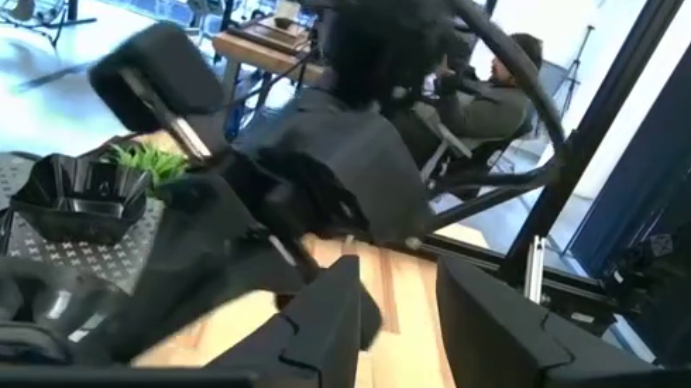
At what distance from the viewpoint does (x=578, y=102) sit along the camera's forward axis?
403.2 cm

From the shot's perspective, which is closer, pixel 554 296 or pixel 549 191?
pixel 549 191

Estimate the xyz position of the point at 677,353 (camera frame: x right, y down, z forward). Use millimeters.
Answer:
(1605, 771, 2128)

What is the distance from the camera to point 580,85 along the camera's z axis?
4024 mm

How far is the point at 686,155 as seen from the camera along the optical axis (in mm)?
2388

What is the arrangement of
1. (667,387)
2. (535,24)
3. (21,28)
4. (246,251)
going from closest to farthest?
(667,387) → (246,251) → (21,28) → (535,24)

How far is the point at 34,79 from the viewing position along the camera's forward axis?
9.271 ft

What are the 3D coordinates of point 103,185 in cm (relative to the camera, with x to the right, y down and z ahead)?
(-20.8, -0.7, 39.8)

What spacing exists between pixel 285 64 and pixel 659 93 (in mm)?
2318

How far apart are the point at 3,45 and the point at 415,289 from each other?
3.57 metres

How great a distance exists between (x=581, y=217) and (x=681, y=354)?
1.18 m

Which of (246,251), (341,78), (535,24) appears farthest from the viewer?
(535,24)

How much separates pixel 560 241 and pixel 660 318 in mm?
967

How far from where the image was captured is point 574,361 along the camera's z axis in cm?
5.8

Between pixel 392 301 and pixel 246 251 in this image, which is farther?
pixel 392 301

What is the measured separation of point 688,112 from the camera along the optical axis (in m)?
2.46

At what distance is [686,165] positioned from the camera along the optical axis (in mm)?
2371

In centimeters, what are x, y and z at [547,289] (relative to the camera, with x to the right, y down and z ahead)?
(36.9, 17.5, 81.7)

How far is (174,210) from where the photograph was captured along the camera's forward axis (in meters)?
0.20

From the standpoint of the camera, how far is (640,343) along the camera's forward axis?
2334mm

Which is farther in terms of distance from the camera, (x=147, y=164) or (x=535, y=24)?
(x=535, y=24)

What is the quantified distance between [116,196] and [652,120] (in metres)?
3.14

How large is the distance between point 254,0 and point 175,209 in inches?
152.62
